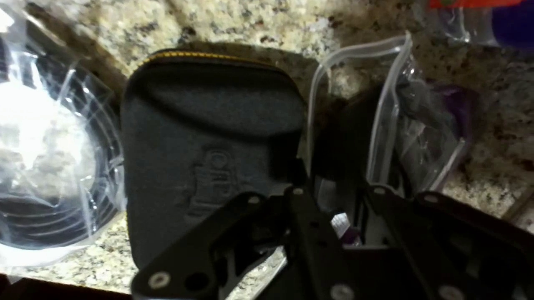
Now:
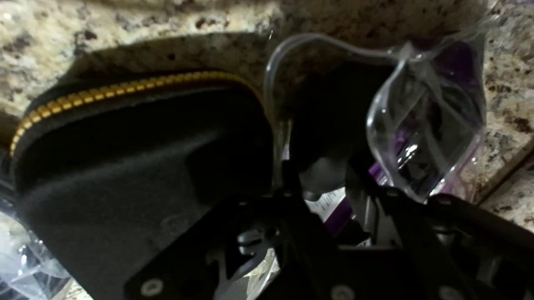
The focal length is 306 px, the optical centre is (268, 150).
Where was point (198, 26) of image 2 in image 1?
[262, 41]
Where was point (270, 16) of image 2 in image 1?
[313, 44]
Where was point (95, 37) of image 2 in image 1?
[194, 33]
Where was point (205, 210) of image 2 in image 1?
[239, 155]
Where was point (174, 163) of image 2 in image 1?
[228, 100]
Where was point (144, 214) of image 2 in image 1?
[196, 140]
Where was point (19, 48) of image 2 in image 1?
[148, 30]
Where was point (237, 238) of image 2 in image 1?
on the gripper
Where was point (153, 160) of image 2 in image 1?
[215, 93]
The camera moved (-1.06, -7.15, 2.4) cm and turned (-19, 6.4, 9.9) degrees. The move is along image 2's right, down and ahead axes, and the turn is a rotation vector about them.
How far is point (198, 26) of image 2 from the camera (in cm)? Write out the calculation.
In image 1: (262, 41)
Lens distortion: small
Without the rotation = (262, 41) rotated by (19, -6.4, -9.9) degrees = (190, -90)
Parallax in y = -90 - 26 = -116 px
Pixels from centre = -90 - 150 = -240 px
Depth = (focal length * move down - pixels from centre * move ahead) / parallax = (306 * (-7.15) - (-240) * 2.4) / (-116) = (-2187.9 - (-576)) / (-116) = -1611.9 / (-116) = 13.9 cm
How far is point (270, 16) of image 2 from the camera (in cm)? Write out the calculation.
In image 1: (313, 44)
Lens distortion: small
Without the rotation = (313, 44) rotated by (19, -6.4, -9.9) degrees = (251, -93)
Parallax in y = -93 - 16 = -109 px
Pixels from centre = -93 - 150 = -243 px
Depth = (focal length * move down - pixels from centre * move ahead) / parallax = (306 * (-7.15) - (-243) * 2.4) / (-109) = (-2187.9 - (-583.2)) / (-109) = -1604.7 / (-109) = 14.7 cm
